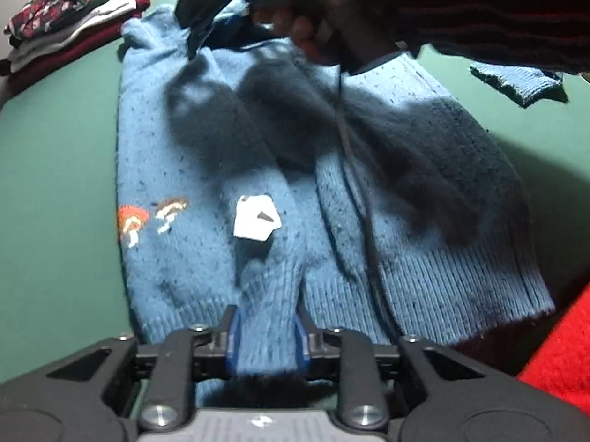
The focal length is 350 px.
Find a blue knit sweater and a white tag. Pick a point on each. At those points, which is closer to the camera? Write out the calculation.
Blue knit sweater: pixel (229, 123), depth ≈ 25.4 cm
White tag: pixel (257, 216), depth ≈ 19.1 cm
Depths: 19.1 < 25.4
Closer to the camera: white tag
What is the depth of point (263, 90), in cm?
28.1
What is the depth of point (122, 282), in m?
0.210
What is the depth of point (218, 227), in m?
0.203
